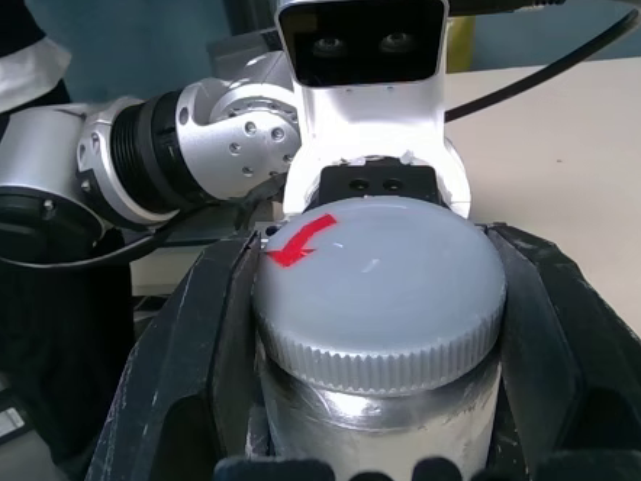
Of the cap at pixel column 380, row 280 and the spot at column 109, row 452, the one farther from the camera is the cap at pixel column 380, row 280.
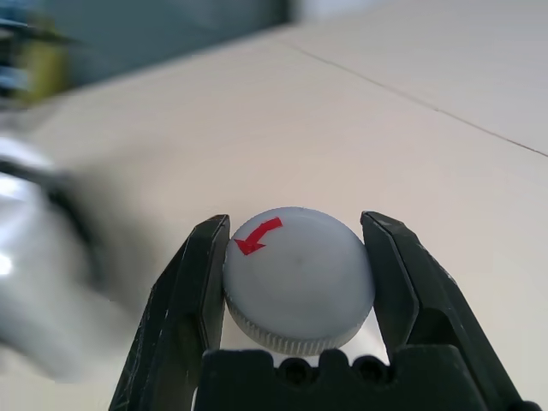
Of the round grey cap at pixel column 300, row 288 and the spot at column 35, row 124, the one farther from the camera is the spot at column 35, row 124.
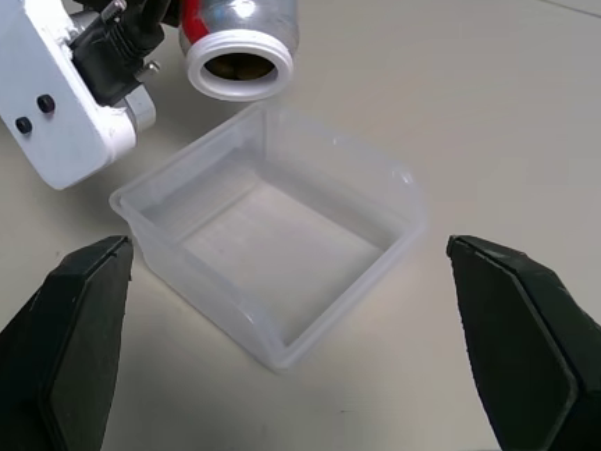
Of the spot at column 322, row 421 and the spot at column 558, row 109, the one farther from the camera is the spot at column 558, row 109.
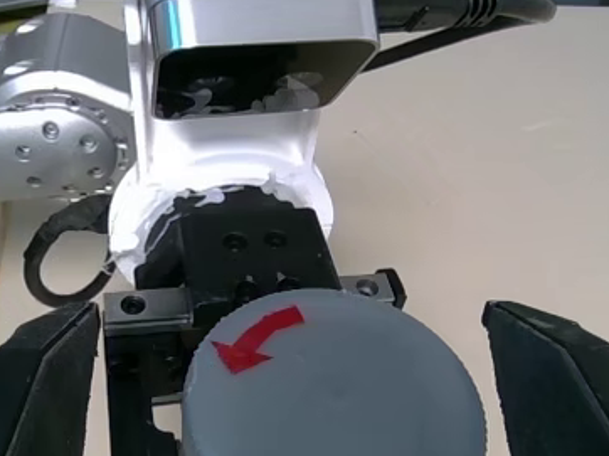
Of the red arrow at pixel column 254, row 339 and the spot at column 473, row 56, the one farther from the camera is the spot at column 473, row 56.
